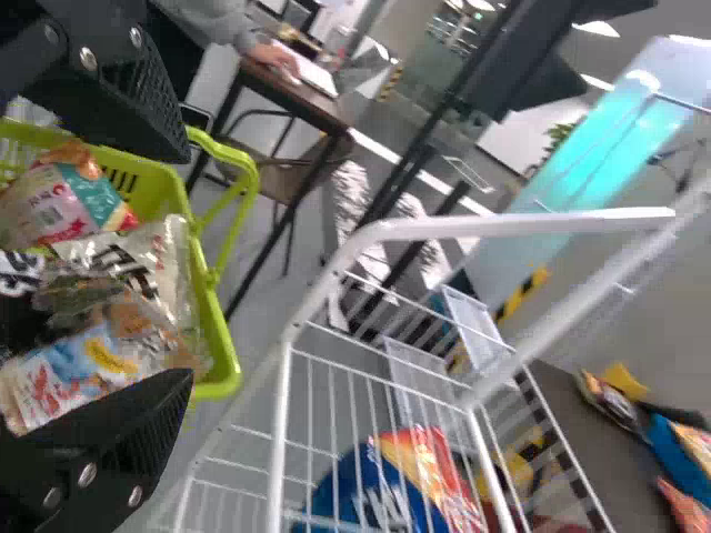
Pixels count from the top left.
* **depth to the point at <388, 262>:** 10 feet.
